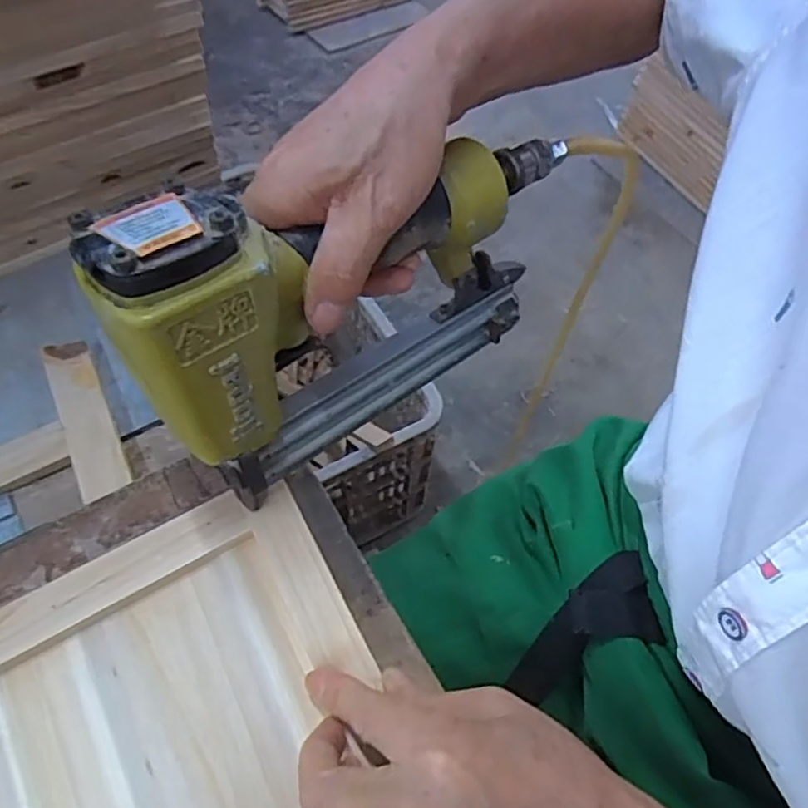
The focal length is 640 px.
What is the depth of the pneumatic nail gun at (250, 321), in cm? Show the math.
Edge pixels: (69, 243), (568, 153)
True size ~ 25.1 cm
Size in pixels = sqrt((568 - 69)**2 + (243 - 153)**2) = 507 px
Depth = focal length * true size / size in pixels = 640 * 25.1 / 507 = 31.7 cm
